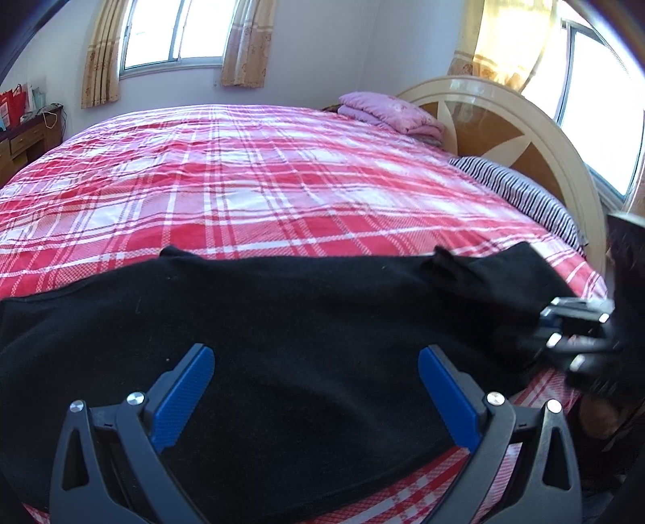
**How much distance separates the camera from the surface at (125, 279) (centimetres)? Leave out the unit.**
12.1

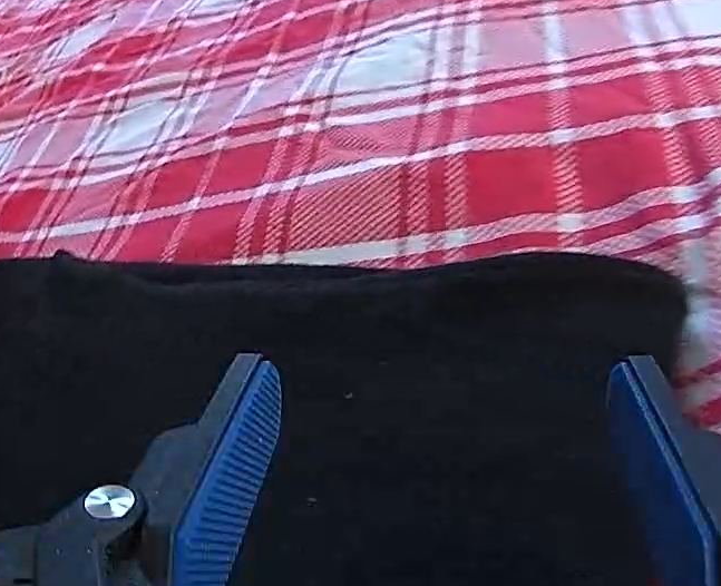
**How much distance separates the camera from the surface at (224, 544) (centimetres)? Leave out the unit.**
8.8

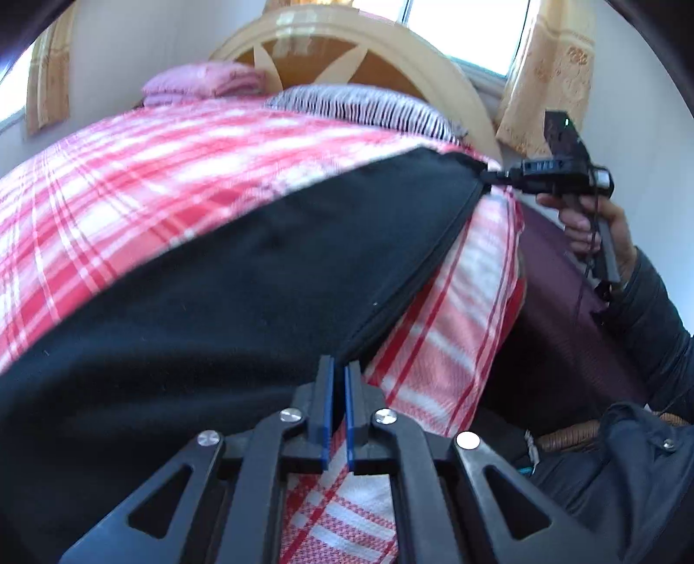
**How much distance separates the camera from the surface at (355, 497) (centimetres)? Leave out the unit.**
9.9

